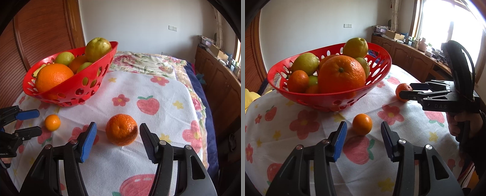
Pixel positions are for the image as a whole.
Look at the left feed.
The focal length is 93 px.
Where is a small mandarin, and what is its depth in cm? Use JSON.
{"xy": [52, 122], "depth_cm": 13.8}
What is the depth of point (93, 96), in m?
0.21
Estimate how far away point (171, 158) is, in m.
0.05
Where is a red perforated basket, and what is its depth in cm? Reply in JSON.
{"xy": [84, 84], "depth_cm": 13.0}
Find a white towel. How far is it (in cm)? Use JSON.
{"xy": [158, 84], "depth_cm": 22.5}
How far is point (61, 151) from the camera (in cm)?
6.2
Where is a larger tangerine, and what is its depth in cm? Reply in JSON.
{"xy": [121, 129], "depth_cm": 11.1}
